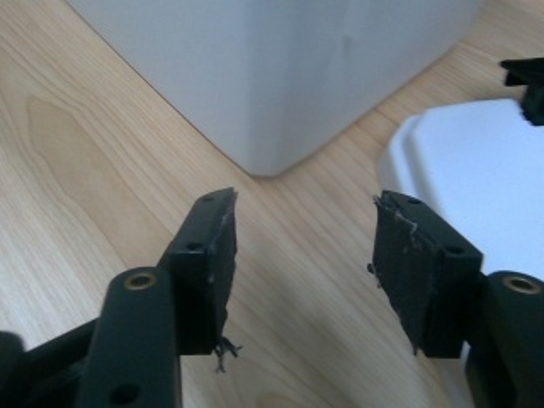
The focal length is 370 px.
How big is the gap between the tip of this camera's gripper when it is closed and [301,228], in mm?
41

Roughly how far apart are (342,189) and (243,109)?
0.06m

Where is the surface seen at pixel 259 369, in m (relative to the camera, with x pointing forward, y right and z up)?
(0.127, -0.004, -0.057)

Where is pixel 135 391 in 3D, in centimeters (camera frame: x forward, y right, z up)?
(4.8, -1.8, -2.5)

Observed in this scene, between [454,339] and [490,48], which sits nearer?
[454,339]

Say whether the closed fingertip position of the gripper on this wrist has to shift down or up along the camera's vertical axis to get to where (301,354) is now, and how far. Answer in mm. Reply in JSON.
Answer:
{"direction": "down", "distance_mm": 46}

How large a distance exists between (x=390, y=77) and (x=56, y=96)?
16.1 cm

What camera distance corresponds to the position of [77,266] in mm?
141

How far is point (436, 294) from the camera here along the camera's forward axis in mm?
73

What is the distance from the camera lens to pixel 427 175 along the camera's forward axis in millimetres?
137

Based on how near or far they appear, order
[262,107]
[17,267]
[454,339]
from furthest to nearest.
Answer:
[17,267]
[262,107]
[454,339]

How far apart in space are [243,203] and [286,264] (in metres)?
0.03

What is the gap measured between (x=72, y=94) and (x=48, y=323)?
11.3 centimetres

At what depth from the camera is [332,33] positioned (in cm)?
10.9

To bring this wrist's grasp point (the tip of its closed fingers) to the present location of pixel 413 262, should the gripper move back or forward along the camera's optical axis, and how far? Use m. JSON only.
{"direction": "back", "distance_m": 0.031}

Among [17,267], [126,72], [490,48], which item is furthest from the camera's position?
[490,48]

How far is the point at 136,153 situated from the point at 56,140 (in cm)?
3.9

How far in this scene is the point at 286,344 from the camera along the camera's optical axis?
13.1 cm

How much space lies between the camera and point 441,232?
0.257 feet

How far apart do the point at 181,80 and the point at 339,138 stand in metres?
0.08

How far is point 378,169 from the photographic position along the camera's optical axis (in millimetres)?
168

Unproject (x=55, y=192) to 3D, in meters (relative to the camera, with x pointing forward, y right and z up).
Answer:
(0.156, -0.092, 0.005)

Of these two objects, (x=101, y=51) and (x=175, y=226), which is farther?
(x=101, y=51)

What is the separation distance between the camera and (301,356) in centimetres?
12.9

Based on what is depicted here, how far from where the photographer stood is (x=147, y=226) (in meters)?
0.15

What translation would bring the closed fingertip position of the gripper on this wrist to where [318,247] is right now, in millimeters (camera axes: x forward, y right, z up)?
(37, 11, -11)

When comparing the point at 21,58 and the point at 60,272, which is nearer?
the point at 60,272
